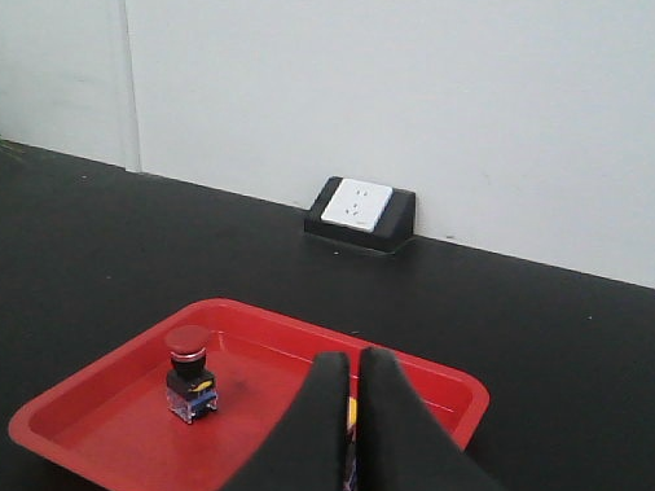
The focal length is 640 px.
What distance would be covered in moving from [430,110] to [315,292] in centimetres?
31.4

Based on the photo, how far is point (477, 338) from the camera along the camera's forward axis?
70.3 centimetres

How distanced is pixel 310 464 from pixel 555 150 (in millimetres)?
825

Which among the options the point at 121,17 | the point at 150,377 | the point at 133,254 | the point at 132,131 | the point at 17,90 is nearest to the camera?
the point at 150,377

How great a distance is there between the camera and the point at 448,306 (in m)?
0.769

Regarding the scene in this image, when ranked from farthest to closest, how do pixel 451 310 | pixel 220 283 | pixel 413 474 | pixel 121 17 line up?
pixel 121 17 → pixel 220 283 → pixel 451 310 → pixel 413 474

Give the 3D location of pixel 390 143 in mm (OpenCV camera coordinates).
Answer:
(94, -153, 949)

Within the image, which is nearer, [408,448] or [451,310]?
[408,448]

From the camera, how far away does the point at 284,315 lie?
0.740 metres

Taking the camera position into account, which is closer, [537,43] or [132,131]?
[537,43]

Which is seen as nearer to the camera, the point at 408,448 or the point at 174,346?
the point at 408,448

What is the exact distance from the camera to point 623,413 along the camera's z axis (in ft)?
1.931

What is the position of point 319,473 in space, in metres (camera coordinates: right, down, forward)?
(-0.001, 0.027, 0.077)

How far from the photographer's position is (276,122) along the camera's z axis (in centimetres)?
104.0

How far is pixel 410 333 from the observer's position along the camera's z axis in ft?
2.334

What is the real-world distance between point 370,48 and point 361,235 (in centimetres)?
26.8

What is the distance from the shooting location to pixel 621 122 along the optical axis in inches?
30.68

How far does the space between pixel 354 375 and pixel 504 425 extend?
0.141 meters

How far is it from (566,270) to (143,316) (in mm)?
555

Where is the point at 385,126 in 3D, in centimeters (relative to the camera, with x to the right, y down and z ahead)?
(8.5, -17.7, 94.5)

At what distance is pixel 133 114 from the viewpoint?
1.192 meters

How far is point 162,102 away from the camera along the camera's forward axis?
1.149m

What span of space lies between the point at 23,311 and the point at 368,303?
0.391 meters
